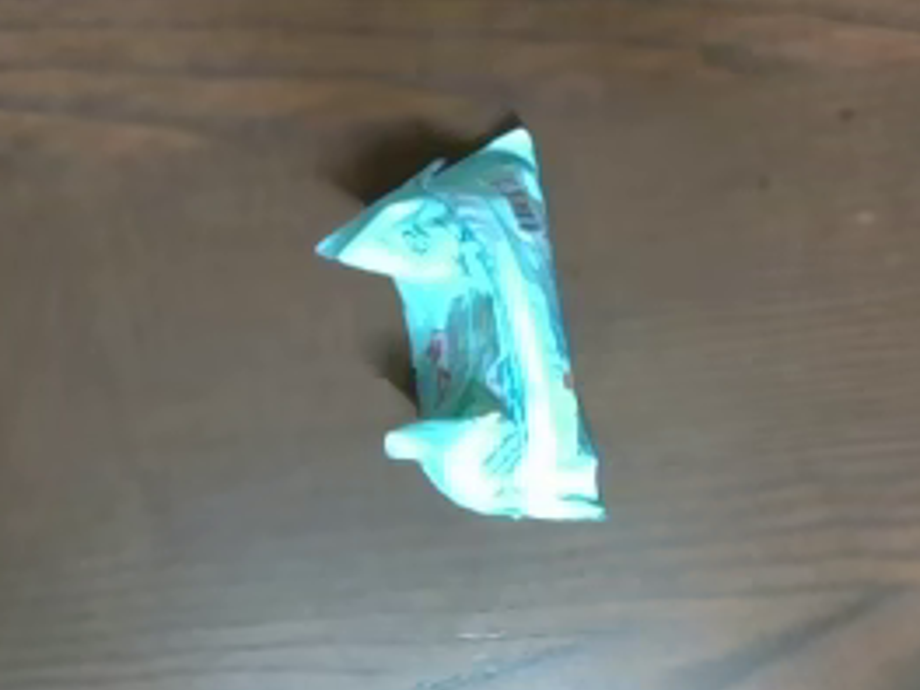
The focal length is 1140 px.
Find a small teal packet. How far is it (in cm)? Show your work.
Location: (453, 236)
Endpoints: (421, 174), (490, 513)
Apparent size = sqrt((490 - 421)^2 + (513 - 174)^2) = 346 px
Actual size: about 11.3 cm
Depth = focal length * actual size / apparent size = 1140 * 11.3 / 346 = 37.2 cm
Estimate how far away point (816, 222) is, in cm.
39.0
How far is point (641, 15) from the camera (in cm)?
38.4
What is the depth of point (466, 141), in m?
0.379
